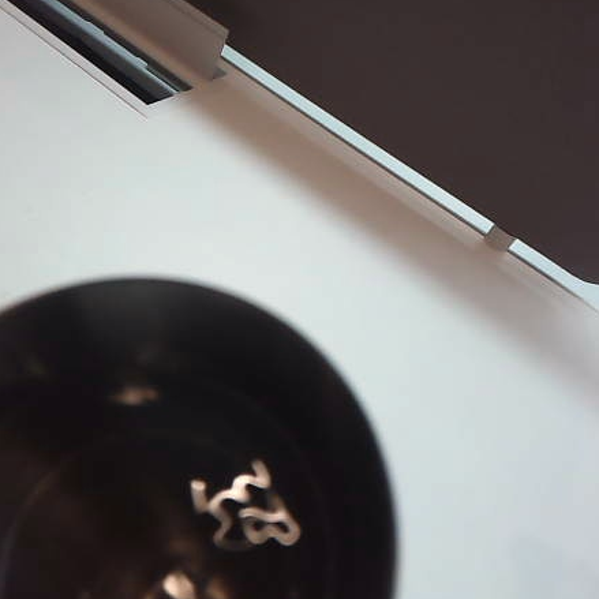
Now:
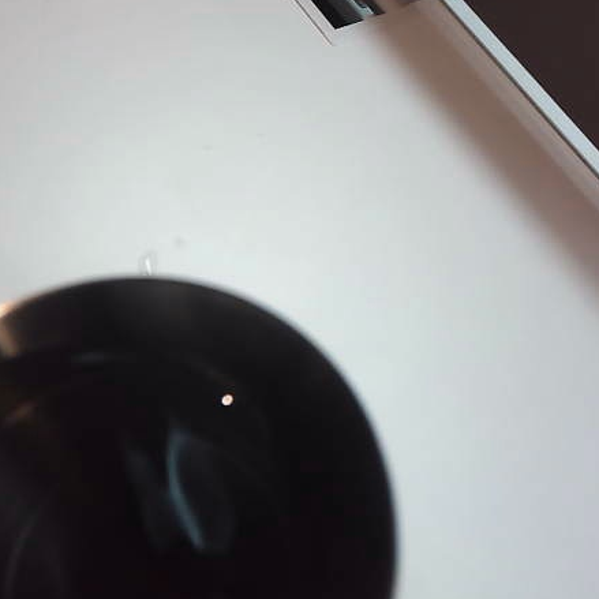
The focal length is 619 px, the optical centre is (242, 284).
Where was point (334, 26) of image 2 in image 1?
[147, 103]
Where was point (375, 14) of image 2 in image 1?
[185, 89]
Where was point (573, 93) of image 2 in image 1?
[366, 119]
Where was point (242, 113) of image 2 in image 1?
[62, 181]
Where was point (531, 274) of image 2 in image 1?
[364, 273]
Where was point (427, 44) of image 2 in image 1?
[237, 107]
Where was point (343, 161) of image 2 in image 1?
[167, 206]
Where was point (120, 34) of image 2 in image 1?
out of view
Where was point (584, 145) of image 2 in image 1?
[396, 164]
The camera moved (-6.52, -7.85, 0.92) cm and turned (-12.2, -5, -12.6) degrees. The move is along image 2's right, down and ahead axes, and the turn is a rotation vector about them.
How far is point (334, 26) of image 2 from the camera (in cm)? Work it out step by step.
Match in image 1: (147, 103)
Lens distortion: small
With the camera's turn undone = (147, 103) rotated by (12.2, 5, 12.6) degrees = (256, -62)
Shift in y = -62 - 26 = -88 px
Pixels from centre = -62 - 284 = -346 px
Depth = (focal length * move down - pixels from centre * move ahead) / shift = (619 * (-7.85) - (-346) * 0.92) / (-88) = (-4859.15 - (-318.32)) / (-88) = -4540.83 / (-88) = 51.6 cm
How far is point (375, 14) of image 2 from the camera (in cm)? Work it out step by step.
Match in image 1: (185, 89)
Lens distortion: small
With the camera's turn undone = (185, 89) rotated by (12.2, 5, 12.6) degrees = (300, -70)
Shift in y = -70 - 14 = -84 px
Pixels from centre = -70 - 284 = -354 px
Depth = (focal length * move down - pixels from centre * move ahead) / shift = (619 * (-7.85) - (-354) * 0.92) / (-84) = (-4859.15 - (-325.68)) / (-84) = -4533.47 / (-84) = 54.0 cm
